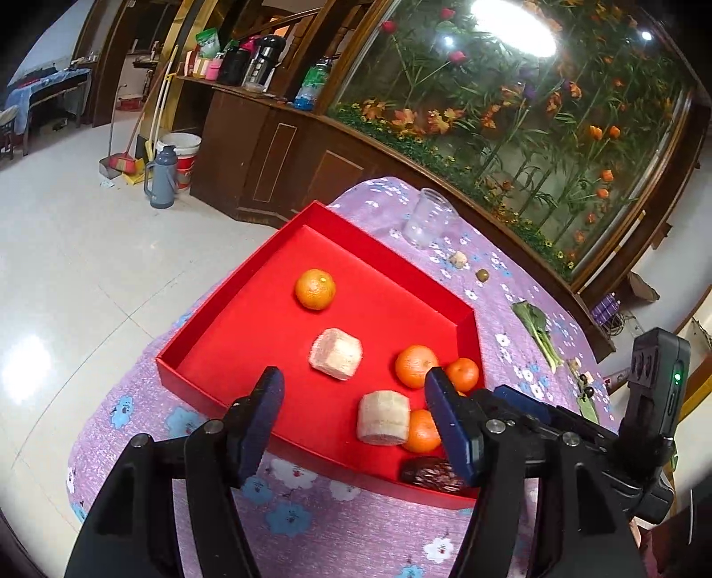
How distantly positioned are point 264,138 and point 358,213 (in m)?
1.139

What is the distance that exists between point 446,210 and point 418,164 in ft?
3.244

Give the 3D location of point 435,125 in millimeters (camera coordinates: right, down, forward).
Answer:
(395, -859, 1106)

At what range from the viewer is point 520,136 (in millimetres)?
1023

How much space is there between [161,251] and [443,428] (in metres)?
1.419

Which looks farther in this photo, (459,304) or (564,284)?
(564,284)

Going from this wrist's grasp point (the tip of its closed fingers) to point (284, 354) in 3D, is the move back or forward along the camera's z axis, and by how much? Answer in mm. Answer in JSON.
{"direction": "forward", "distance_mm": 55}

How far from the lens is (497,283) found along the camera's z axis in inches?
21.04

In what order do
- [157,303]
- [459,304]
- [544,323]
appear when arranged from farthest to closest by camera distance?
[157,303] > [544,323] > [459,304]

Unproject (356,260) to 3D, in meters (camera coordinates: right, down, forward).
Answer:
(0.002, -0.045, 0.308)

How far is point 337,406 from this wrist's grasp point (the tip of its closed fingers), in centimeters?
6.4

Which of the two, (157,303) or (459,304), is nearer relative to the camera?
(459,304)

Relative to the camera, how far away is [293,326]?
0.673ft

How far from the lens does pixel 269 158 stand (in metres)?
1.285

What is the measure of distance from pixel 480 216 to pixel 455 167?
29.1 centimetres

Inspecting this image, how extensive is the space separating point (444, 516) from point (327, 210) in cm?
31.3

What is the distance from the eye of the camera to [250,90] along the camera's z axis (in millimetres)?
1049

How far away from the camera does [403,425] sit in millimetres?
157

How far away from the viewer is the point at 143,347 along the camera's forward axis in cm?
77.2

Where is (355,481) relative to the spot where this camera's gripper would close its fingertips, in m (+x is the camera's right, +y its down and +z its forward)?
(0.000, 0.074, 0.007)

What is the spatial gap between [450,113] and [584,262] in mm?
1182

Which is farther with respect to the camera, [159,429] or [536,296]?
[536,296]

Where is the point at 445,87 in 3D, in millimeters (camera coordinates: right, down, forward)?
(444, -1047, 993)

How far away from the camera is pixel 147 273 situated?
0.967 meters

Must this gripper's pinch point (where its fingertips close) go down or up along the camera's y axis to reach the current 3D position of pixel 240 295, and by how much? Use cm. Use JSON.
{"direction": "up", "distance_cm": 3.8}

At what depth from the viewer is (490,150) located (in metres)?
1.128

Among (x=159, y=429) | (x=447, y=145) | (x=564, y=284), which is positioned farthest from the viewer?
(x=564, y=284)
